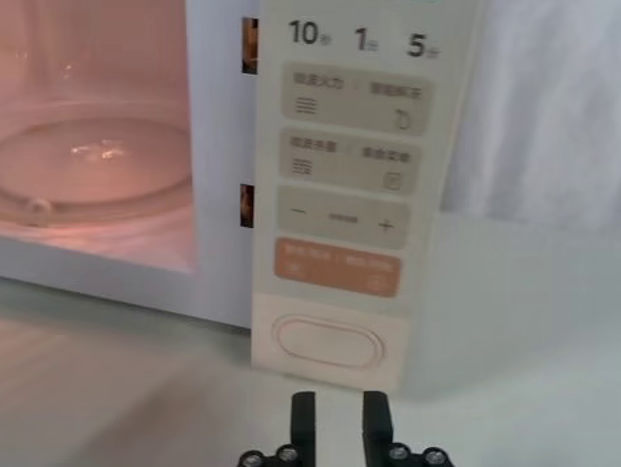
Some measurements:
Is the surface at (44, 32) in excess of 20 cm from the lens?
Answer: yes
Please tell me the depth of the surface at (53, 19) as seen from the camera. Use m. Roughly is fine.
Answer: approx. 0.51 m
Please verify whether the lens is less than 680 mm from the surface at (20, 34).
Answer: yes
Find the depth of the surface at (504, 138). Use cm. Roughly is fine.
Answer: approx. 52 cm
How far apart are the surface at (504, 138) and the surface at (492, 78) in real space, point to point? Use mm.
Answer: approx. 61 mm
